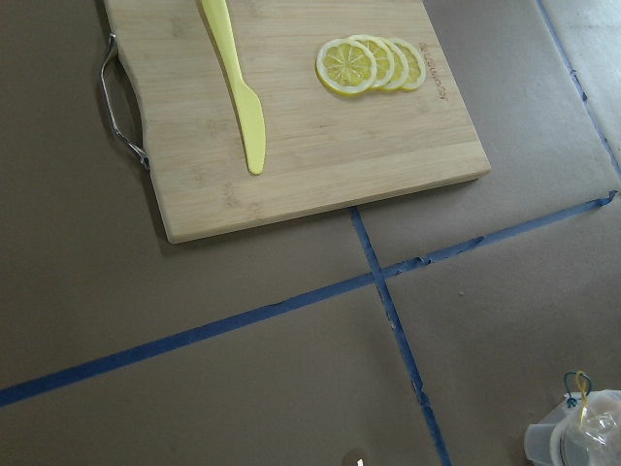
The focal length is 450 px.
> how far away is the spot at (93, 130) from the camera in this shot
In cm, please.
About 34.4 cm.
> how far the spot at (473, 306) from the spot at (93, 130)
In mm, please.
I'd say 364 mm.
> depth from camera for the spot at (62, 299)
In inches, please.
Estimated at 12.0 in.
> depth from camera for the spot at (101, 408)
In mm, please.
Approximately 295 mm.
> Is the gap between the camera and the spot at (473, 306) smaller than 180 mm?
no
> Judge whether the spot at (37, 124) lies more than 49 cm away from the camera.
no
